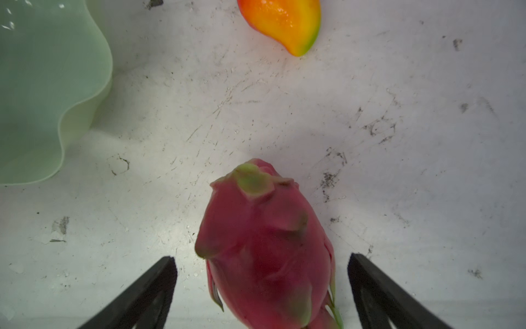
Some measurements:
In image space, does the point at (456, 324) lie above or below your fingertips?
Below.
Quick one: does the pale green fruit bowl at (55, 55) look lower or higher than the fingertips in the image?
Higher.
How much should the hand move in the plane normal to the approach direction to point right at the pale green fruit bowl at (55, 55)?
Left 210 millimeters; up 92 millimeters.
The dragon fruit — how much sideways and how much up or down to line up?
Right 3 millimeters; up 5 millimeters.
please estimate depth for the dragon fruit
99 millimeters.
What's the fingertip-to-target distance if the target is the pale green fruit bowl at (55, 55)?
277 millimeters.
